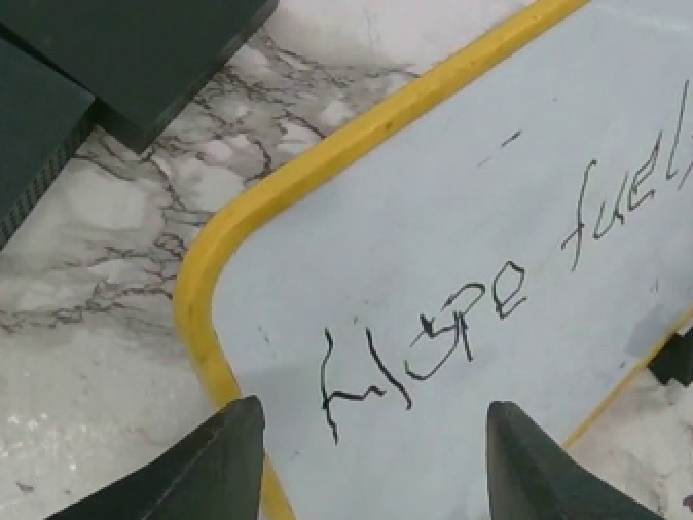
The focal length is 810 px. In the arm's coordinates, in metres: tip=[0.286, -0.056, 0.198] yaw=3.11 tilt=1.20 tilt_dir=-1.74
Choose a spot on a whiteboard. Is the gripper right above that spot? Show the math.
Whiteboard: at (506, 237)
Where the gripper would land: (307, 455)
Error right in the image: about 0.049 m
Error up in the image: about 0.059 m
Image right, in the arm's axes = (cos(yaw), sin(yaw)) = (cos(3.11), sin(3.11)) = (-1.000, 0.032)
Image up, in the arm's axes = (-sin(yaw), cos(yaw)) = (-0.032, -1.000)
Move = error right * image right + error up * image up = 0.049 * (-1.000, 0.032) + 0.059 * (-0.032, -1.000) = (-0.051, -0.057) m
Target = tip + move = (0.286, -0.056) + (-0.051, -0.057) = (0.235, -0.113) m
Distance to move = sqrt((-0.051)^2 + (-0.057)^2) = 0.076 m
Lined up (within 0.02 m)? 0.076 >= 0.02, so no
